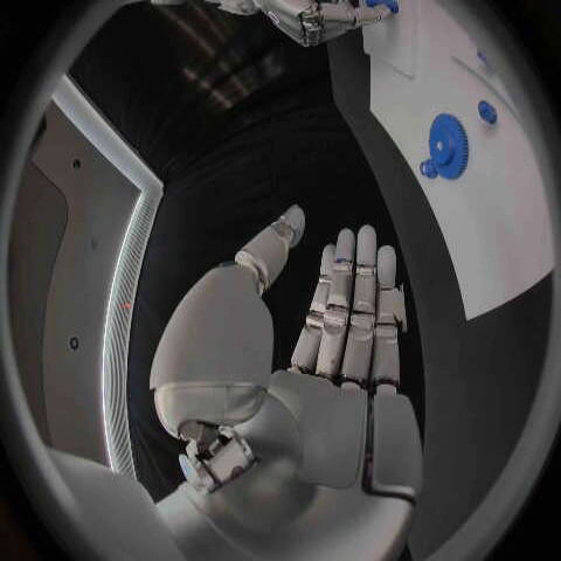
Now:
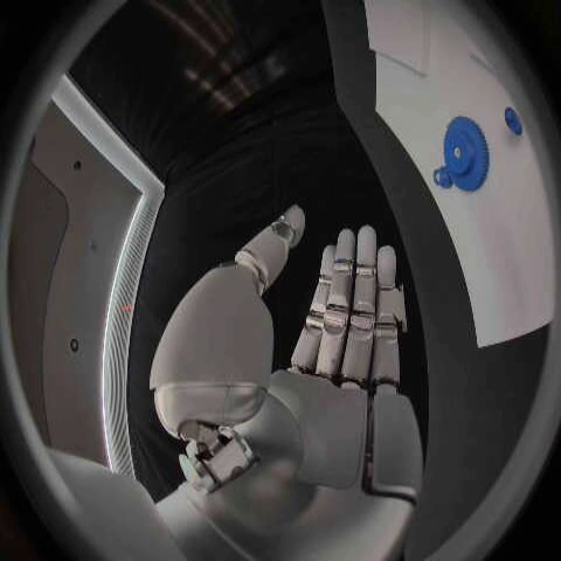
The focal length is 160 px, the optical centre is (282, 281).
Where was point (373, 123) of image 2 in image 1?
[367, 122]
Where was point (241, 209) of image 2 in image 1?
[240, 207]
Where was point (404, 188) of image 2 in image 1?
[397, 183]
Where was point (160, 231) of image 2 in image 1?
[159, 230]
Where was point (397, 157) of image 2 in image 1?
[390, 154]
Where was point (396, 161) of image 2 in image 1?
[389, 158]
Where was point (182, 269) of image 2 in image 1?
[182, 266]
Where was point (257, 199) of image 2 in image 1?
[256, 196]
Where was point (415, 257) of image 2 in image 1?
[408, 248]
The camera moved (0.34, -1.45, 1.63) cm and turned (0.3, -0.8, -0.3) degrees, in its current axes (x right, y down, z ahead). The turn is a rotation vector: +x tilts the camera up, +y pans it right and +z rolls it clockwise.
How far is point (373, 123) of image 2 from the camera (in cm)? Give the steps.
Same point in image 1: (367, 122)
Lens distortion: too large to triangulate
Depth: about 28.1 cm
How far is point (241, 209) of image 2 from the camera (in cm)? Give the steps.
Same point in image 1: (240, 207)
Lens distortion: too large to triangulate
Depth: about 82.2 cm
